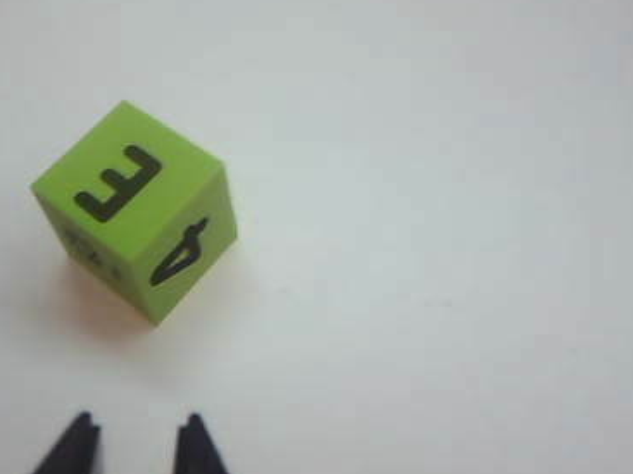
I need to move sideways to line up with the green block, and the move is 2.1 centimeters to the left.
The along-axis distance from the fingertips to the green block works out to 15.6 centimeters.
